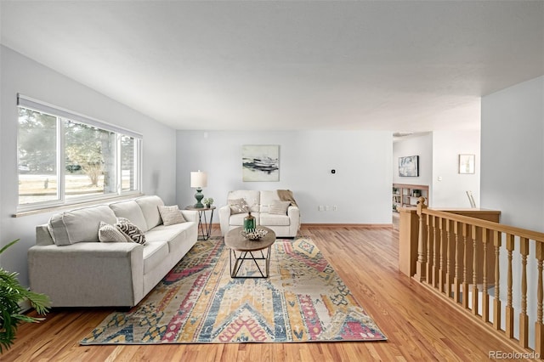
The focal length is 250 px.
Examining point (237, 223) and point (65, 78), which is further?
point (237, 223)

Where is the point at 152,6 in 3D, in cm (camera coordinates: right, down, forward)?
(-76, -112, 158)

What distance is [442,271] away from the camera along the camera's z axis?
9.39 feet

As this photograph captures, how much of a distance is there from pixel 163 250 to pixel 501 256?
431cm

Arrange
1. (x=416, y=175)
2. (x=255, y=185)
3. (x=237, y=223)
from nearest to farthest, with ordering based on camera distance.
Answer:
1. (x=237, y=223)
2. (x=255, y=185)
3. (x=416, y=175)

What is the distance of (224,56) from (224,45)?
0.19 m

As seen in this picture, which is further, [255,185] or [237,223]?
[255,185]

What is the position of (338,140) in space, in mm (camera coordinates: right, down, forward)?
(1644, -995, 6098)

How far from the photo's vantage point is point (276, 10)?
5.32 feet

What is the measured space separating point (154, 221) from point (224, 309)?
218cm

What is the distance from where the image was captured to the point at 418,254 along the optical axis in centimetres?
318

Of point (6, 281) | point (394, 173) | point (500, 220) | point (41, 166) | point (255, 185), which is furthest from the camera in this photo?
point (394, 173)

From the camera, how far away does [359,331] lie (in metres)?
2.08

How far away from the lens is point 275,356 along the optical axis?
181cm

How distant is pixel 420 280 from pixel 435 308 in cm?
58

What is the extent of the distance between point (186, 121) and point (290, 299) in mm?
4030

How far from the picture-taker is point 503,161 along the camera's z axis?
3178mm

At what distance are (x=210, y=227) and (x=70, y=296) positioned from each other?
10.2ft

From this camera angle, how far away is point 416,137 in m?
7.46

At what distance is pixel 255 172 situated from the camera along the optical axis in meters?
6.07

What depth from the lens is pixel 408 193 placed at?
8320 millimetres

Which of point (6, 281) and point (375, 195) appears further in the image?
point (375, 195)

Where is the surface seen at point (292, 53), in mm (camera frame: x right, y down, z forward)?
(184, -1132, 2189)
